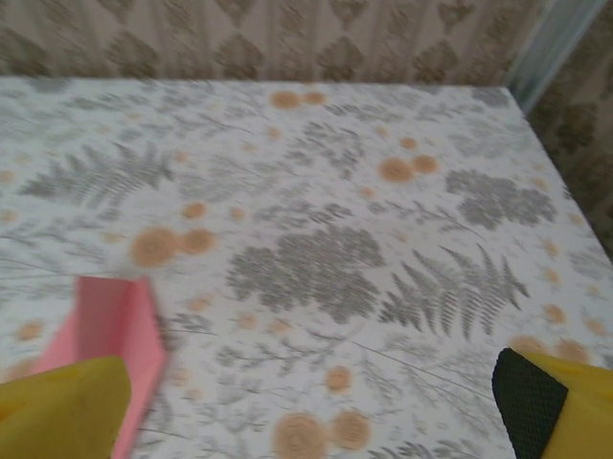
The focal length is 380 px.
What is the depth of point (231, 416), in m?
0.288
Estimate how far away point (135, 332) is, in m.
0.311
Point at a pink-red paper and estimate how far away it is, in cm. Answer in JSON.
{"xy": [111, 320], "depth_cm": 30.3}
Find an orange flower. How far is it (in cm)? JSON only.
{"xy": [154, 246], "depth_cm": 36.6}
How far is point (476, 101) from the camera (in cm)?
54.1
